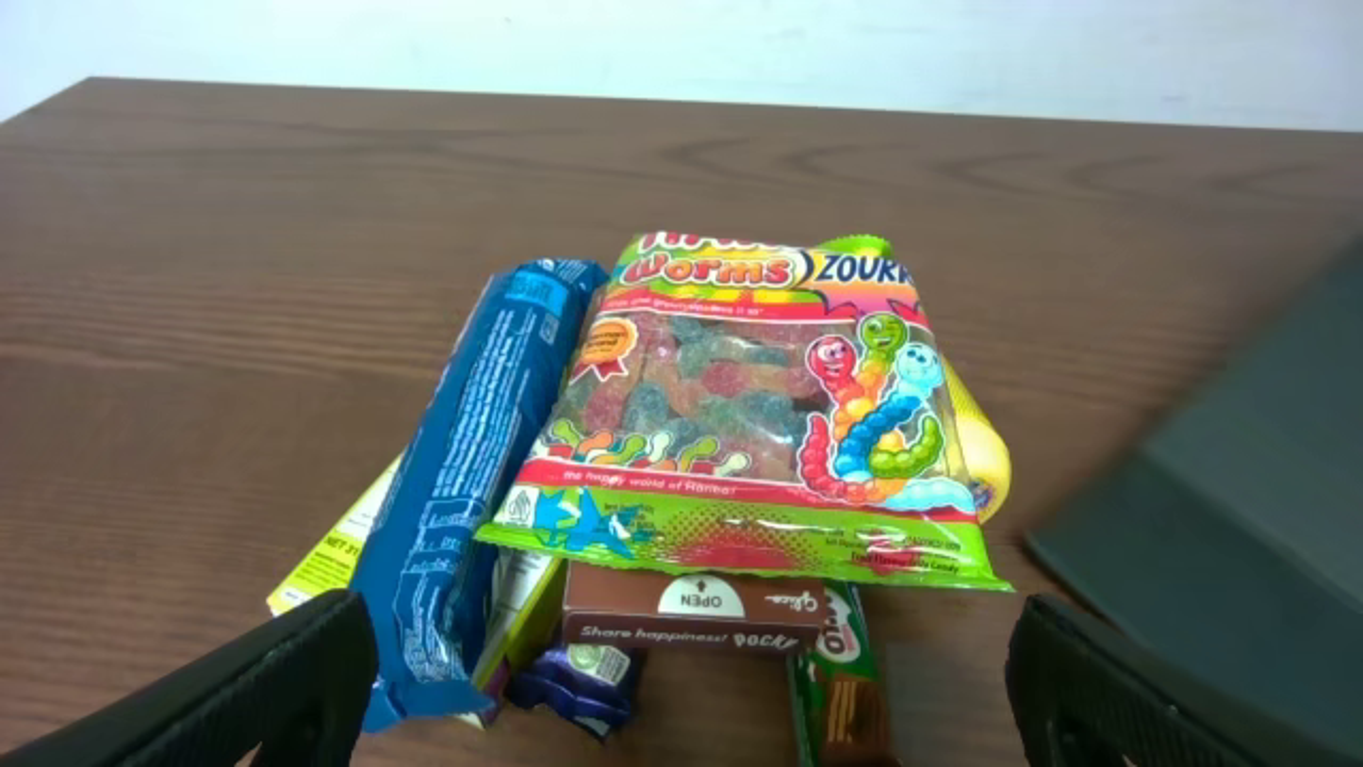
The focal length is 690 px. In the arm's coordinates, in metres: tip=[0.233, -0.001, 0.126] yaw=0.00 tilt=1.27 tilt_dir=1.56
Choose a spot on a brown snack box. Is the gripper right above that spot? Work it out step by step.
Brown snack box: at (631, 608)
Spot straight below the gripper: below the image
Error right in the image ~ -0.012 m
Error up in the image ~ 0.051 m
Image right, in the arm's axes = (cos(yaw), sin(yaw)) = (cos(0.00), sin(0.00)) = (1.000, 0.000)
Image up, in the arm's axes = (-sin(yaw), cos(yaw)) = (0.000, 1.000)
Move = error right * image right + error up * image up = -0.012 * (1.000, 0.000) + 0.051 * (0.000, 1.000) = (-0.012, 0.051) m
Target = tip + move = (0.233, -0.001) + (-0.012, 0.051) = (0.221, 0.050) m
Length of the move = sqrt((-0.012)**2 + 0.051**2) = 0.052 m
Lined up (within 0.02 m)? 0.052 >= 0.02, so no
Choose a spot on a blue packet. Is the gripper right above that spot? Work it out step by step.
Blue packet: at (422, 572)
Spot straight below the gripper: below the image
Error right in the image ~ -0.067 m
Error up in the image ~ 0.053 m
Image right, in the arm's axes = (cos(yaw), sin(yaw)) = (cos(0.00), sin(0.00)) = (1.000, 0.000)
Image up, in the arm's axes = (-sin(yaw), cos(yaw)) = (0.000, 1.000)
Move = error right * image right + error up * image up = -0.067 * (1.000, 0.000) + 0.053 * (0.000, 1.000) = (-0.067, 0.053) m
Target = tip + move = (0.233, -0.001) + (-0.067, 0.053) = (0.166, 0.052) m
Length of the move = sqrt((-0.067)**2 + 0.053**2) = 0.085 m
Lined up (within 0.02 m)? 0.085 >= 0.02, so no
